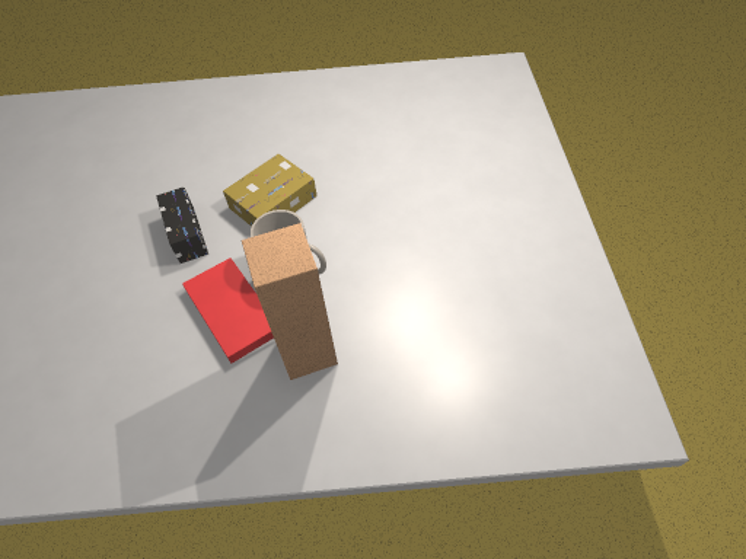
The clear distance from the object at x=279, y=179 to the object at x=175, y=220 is 6.1 cm.
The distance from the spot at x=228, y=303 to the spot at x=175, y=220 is 19.0 cm.
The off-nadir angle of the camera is 36 degrees.
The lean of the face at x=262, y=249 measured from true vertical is 90 degrees.
